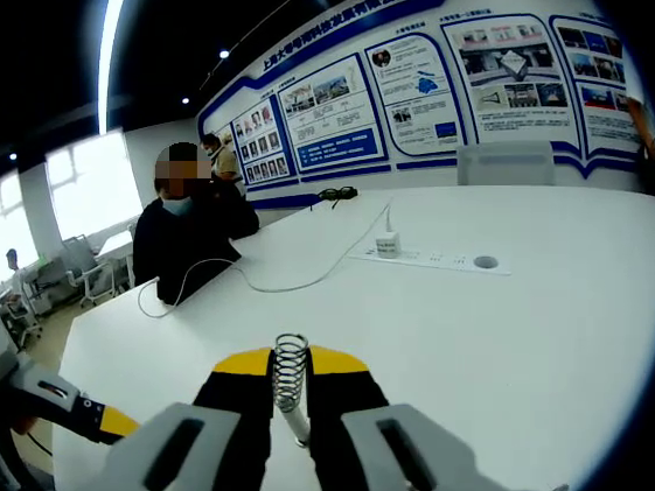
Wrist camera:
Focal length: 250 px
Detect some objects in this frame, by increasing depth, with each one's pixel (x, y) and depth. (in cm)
- white power strip: [481, 264]; 28.2 cm
- white power adapter: [388, 244]; 38.5 cm
- black sunglasses: [346, 193]; 97.1 cm
- wall poster: [409, 71]; 155.0 cm
- wall poster: [332, 119]; 232.4 cm
- wall poster: [263, 155]; 334.5 cm

